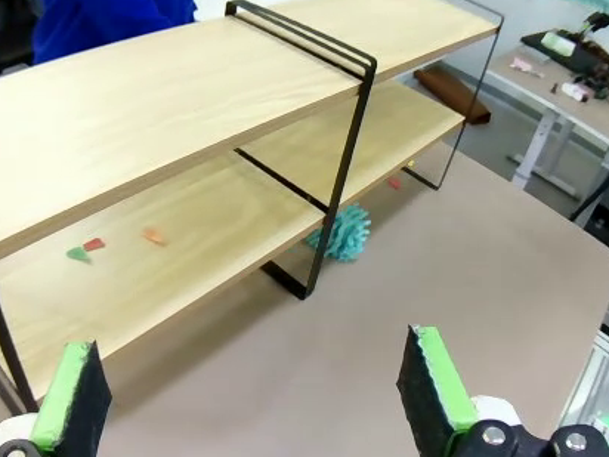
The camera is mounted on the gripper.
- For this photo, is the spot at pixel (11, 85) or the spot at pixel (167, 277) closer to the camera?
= spot at pixel (11, 85)
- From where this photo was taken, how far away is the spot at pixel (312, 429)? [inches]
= 23.9
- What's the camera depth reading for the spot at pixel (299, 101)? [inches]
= 18.4
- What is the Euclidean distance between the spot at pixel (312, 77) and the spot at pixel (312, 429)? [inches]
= 15.6
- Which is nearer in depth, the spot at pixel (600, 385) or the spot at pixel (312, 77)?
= spot at pixel (312, 77)
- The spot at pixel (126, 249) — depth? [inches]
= 21.4
